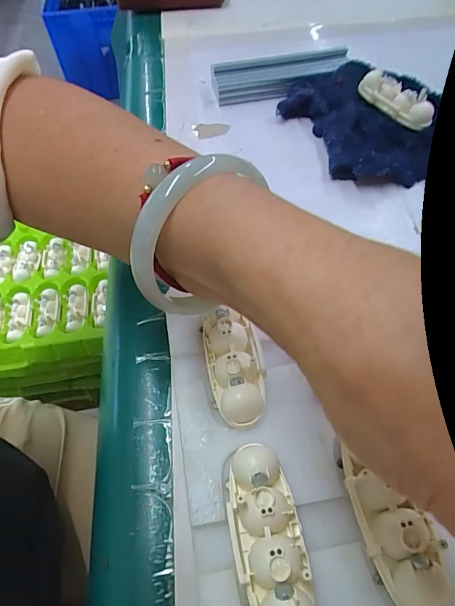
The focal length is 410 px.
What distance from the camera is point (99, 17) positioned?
1.656 meters

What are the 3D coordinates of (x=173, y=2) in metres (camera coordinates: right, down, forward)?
(-0.060, -0.332, 0.457)

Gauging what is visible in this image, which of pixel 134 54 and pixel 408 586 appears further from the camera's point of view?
pixel 134 54

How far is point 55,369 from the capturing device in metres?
0.451

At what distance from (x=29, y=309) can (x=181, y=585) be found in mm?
366

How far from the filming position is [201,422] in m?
0.179

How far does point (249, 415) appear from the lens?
0.173m

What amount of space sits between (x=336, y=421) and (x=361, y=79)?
31.5 cm

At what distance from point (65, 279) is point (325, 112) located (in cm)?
31.8

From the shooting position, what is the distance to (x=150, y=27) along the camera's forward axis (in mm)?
440

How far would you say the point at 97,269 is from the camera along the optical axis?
1.533 ft

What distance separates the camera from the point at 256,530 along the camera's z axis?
0.147m

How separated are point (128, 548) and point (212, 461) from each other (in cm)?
5.0

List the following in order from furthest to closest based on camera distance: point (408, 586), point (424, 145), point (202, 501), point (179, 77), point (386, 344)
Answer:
point (179, 77) > point (424, 145) > point (202, 501) > point (408, 586) > point (386, 344)

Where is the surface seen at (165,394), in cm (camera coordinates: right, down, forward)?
(-3.1, 4.6, 20.7)

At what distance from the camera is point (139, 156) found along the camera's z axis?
0.486 feet

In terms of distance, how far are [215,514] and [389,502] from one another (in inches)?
2.53

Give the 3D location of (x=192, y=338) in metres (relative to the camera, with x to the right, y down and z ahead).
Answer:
(-0.017, 0.017, 0.201)

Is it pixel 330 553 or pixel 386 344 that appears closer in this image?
pixel 386 344

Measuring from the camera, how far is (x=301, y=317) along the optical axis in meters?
0.099

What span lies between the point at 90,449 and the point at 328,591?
0.856 ft

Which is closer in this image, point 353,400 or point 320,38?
point 353,400

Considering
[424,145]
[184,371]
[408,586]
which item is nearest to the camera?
[408,586]
